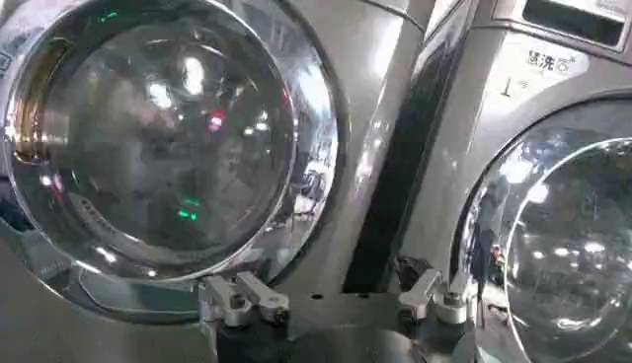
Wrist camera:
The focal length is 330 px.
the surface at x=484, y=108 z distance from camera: 546 millimetres
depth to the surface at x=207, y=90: 574 millimetres
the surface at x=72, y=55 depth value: 536 millimetres
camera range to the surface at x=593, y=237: 605 millimetres
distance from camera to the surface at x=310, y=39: 532 millimetres
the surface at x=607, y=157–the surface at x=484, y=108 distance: 248 millimetres
